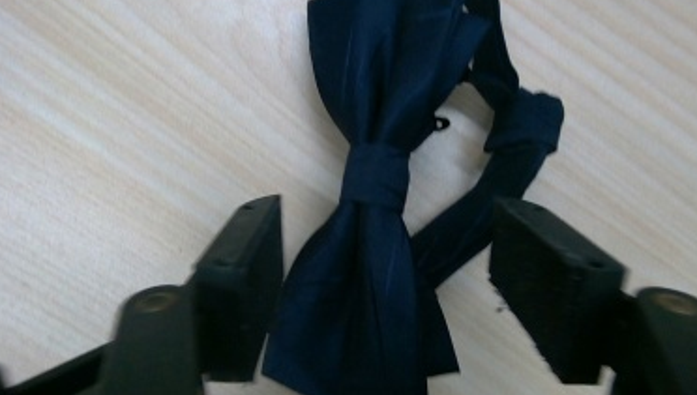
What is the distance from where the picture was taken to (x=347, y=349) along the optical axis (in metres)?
0.107

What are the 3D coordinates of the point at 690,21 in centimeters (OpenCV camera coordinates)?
(12.8, -6.6, 15.1)

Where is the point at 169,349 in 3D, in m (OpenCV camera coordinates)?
(-0.024, 0.021, 0.055)

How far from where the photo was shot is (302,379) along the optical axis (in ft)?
0.363

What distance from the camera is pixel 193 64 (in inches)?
4.99

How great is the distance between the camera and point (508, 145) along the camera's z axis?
0.105 metres

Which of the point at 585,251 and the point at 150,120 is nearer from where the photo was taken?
the point at 585,251

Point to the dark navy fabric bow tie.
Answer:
(377,180)

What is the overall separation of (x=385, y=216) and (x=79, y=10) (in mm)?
113

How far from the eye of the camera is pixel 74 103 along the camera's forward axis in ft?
0.399

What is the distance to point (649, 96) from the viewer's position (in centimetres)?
14.8

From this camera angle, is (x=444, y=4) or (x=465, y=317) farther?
(x=465, y=317)

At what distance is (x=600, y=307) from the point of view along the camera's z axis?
0.223ft

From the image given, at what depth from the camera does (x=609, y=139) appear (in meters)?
0.145

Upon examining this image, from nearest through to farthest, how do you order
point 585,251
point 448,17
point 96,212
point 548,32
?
point 585,251
point 448,17
point 96,212
point 548,32

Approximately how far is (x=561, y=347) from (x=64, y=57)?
150mm

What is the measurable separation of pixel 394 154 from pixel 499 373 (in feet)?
0.294

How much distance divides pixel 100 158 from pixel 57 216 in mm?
21
